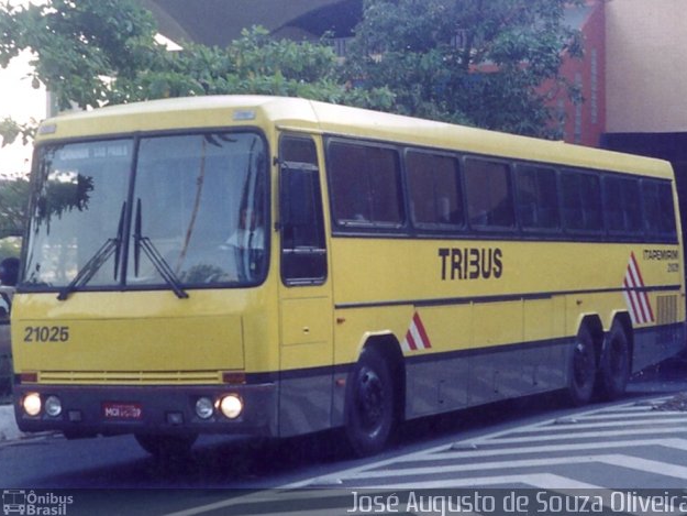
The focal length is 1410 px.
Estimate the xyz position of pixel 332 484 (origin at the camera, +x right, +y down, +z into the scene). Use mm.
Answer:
(-81, 1675, 10438)

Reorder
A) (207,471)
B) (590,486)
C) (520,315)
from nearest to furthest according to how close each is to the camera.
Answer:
(590,486)
(207,471)
(520,315)

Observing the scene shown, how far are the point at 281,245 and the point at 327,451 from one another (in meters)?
2.64

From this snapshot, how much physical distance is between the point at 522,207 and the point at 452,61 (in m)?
8.75

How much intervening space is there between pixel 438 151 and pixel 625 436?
327 centimetres

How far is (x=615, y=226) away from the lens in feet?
59.2

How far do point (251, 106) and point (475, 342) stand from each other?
434 cm

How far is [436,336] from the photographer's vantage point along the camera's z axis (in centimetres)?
1346

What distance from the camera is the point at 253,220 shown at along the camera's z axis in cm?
1074

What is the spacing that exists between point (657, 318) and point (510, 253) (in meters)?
5.20

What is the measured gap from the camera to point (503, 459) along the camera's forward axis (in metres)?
11.8

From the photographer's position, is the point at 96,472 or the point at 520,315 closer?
the point at 96,472

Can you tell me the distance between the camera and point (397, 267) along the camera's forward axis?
1275cm

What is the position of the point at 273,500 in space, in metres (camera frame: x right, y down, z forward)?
(-0.50, 1.71, 9.99)

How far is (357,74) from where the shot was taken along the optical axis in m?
23.6

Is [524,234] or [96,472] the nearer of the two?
[96,472]

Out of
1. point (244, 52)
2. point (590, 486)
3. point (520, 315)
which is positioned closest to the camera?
point (590, 486)

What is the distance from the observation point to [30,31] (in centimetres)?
1655

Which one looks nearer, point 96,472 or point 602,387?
point 96,472

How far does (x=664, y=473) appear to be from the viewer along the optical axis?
10771mm

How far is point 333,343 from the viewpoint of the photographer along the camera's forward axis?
11602mm

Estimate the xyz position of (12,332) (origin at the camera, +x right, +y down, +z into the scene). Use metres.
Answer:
(-2.66, 0.60, 11.37)

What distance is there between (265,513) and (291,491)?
35.2 inches
